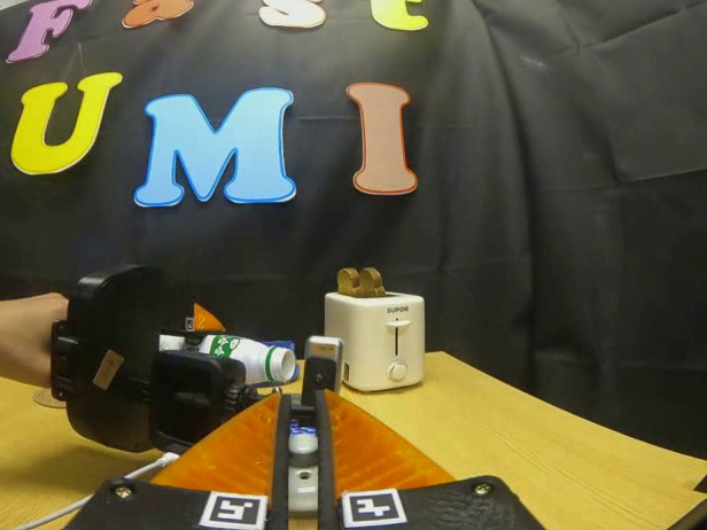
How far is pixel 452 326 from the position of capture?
31.46 inches

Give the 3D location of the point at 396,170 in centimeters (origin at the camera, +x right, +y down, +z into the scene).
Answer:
(10.3, -24.2, 80.5)

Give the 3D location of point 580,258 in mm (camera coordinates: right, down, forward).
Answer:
(449, -4, 616)

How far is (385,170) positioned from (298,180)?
199mm

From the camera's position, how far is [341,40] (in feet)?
2.687

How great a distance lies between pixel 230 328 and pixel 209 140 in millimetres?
468

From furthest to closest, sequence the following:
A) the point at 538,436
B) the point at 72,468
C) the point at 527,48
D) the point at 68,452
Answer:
the point at 527,48 > the point at 538,436 > the point at 68,452 > the point at 72,468

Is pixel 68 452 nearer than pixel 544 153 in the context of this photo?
Yes

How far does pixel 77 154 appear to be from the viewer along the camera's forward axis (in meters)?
0.614

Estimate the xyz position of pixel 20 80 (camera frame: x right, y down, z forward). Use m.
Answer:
(-0.929, -0.592, 0.571)

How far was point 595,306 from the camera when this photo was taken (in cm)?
57.5

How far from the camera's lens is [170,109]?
695 millimetres

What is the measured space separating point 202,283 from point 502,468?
2.151 feet

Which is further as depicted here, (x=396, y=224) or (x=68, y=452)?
(x=396, y=224)

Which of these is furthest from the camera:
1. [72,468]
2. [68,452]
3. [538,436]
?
[538,436]

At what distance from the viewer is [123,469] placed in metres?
0.237

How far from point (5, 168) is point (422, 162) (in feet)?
3.435

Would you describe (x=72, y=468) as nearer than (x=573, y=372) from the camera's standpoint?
Yes

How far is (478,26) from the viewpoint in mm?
819

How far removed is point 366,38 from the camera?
83.4 centimetres

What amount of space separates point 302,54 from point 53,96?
0.687 m

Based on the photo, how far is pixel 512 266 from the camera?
73.9 centimetres

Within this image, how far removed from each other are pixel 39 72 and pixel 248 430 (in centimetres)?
118.0
